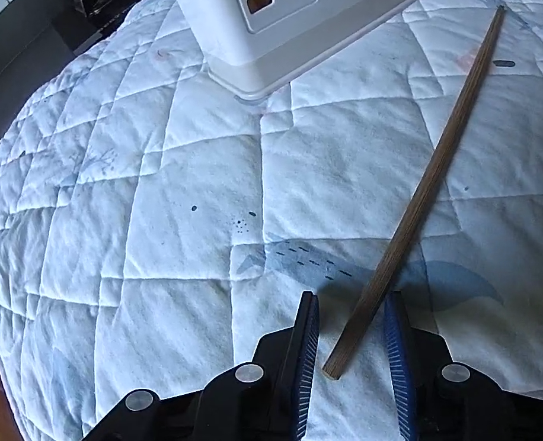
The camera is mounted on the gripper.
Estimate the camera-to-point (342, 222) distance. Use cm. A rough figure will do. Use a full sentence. The camera sees point (342, 222) at a depth of 14 cm.
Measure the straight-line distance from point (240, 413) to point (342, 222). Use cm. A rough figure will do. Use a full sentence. Point (240, 413) and point (342, 222) are 9 cm apart.
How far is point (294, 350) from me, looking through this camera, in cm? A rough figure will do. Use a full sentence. The distance from the camera to point (294, 350) is 9 cm.
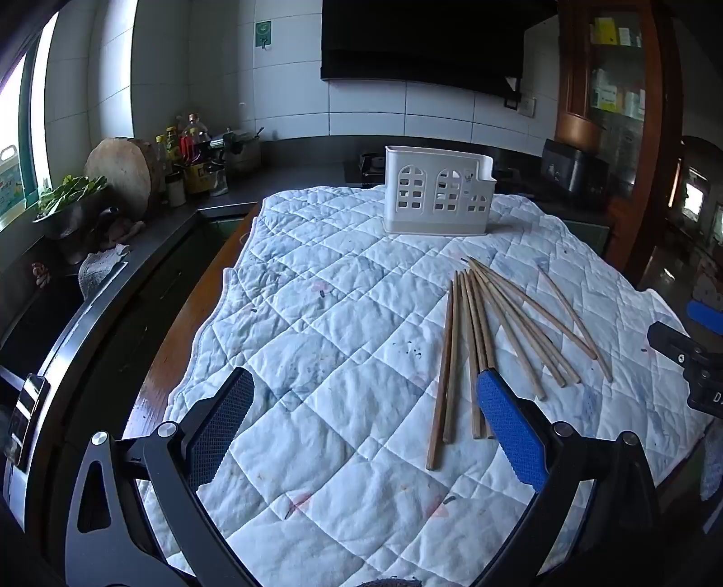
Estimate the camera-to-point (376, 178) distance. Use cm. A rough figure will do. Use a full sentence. The camera sees point (376, 178) at a depth of 85 cm.
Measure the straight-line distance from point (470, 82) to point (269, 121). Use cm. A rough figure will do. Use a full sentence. Point (470, 82) and point (269, 121) are 89 cm apart.
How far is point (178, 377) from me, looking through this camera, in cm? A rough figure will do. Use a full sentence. The distance from the camera to point (178, 377) is 23 cm.
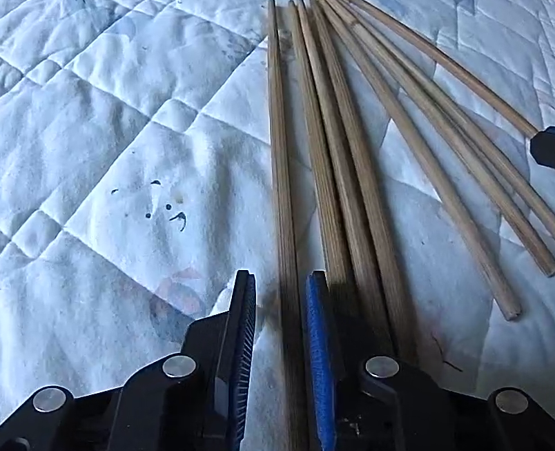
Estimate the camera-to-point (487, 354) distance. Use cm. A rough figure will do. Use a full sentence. The camera sees point (487, 354) at a depth of 14 cm.
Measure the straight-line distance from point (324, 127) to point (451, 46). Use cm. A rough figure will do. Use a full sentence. Point (324, 127) and point (451, 46) are 14 cm apart.
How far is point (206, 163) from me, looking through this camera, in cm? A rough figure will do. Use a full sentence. The distance from the camera to point (206, 163) is 16 cm.
